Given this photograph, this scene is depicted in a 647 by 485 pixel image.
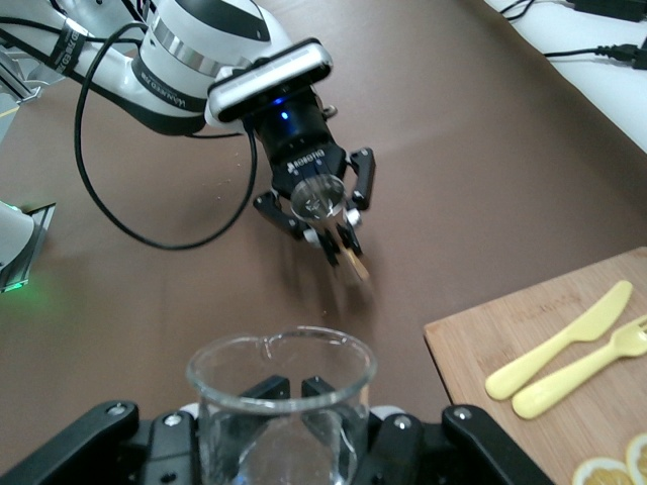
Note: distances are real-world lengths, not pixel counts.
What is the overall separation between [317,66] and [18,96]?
122.8 cm

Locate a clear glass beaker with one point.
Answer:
(277, 424)

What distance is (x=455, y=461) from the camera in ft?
0.319

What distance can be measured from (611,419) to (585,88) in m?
0.455

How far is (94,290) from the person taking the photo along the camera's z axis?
608 mm

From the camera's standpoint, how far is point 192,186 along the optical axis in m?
0.682

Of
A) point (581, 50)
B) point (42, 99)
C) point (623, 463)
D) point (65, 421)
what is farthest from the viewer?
point (42, 99)

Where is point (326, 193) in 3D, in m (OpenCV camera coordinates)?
(0.000, -0.044, 0.336)

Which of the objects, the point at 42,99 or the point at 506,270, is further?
the point at 42,99

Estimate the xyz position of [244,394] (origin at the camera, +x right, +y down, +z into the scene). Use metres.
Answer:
(-0.029, 0.053, 0.137)

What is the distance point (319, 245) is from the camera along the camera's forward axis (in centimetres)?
38.5

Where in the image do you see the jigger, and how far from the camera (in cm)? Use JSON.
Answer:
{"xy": [315, 194], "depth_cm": 33.7}

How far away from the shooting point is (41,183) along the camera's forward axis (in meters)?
0.840

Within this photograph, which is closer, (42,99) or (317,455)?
(317,455)

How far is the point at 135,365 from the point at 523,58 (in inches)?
28.89

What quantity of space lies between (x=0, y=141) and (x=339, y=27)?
3.029 feet

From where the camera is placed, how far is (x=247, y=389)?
0.467 feet

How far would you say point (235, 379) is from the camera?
157 mm

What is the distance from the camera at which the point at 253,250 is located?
22.08 inches
